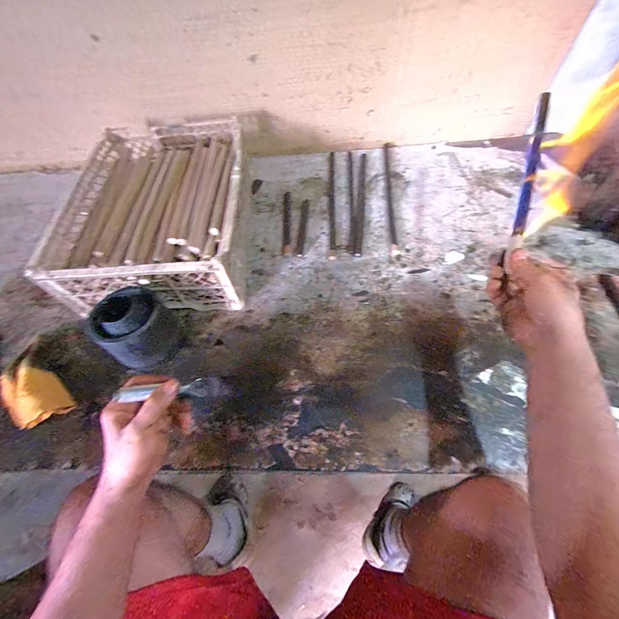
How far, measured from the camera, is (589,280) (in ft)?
1.726

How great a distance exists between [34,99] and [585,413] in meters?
1.125

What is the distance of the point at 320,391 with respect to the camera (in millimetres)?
463

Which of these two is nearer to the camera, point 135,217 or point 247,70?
point 135,217

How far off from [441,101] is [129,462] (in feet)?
2.925

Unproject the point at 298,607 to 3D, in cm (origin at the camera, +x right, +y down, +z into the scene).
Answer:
(-2.9, 74.5, 73.2)

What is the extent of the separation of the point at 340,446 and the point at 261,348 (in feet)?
0.664

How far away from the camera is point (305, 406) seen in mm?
454

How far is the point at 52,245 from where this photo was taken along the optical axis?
0.489 meters

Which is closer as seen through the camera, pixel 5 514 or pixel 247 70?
pixel 247 70

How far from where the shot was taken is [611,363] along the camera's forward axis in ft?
1.491

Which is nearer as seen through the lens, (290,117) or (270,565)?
(290,117)

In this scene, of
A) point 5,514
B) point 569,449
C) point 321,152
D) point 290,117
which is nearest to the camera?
point 569,449

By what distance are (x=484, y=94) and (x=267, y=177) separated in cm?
52.9

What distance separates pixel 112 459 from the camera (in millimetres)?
315

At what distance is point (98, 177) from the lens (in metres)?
0.616

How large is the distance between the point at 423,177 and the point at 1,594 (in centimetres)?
148.2

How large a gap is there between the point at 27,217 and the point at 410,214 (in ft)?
3.097

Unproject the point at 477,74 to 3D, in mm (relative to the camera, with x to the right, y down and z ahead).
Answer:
(363, -507, 630)

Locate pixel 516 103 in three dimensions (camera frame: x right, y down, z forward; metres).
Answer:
(0.473, -0.470, 0.668)

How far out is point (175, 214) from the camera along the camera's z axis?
0.530m

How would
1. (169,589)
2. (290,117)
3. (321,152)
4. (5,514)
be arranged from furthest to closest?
(5,514) → (321,152) → (290,117) → (169,589)

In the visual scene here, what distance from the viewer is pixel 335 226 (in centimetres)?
63.6
